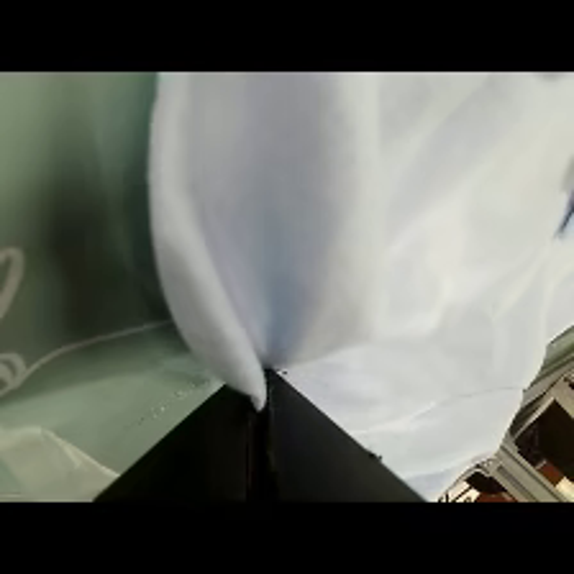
Any idea how far pixel (29,190) is from pixel (83,134)? [mm]
=> Around 13 mm.
How far from the camera would you say pixel (160,108) is? [mm]
=> Around 107 mm.
Who's farther from the camera here, pixel (88,360) or pixel (83,134)?
=> Pixel (88,360).
How far into the scene is pixel (139,90), counting from the camera? [mm]
=> Around 102 mm.
Pixel (85,239) from pixel (139,90), distance? [mm]
=> Around 29 mm.
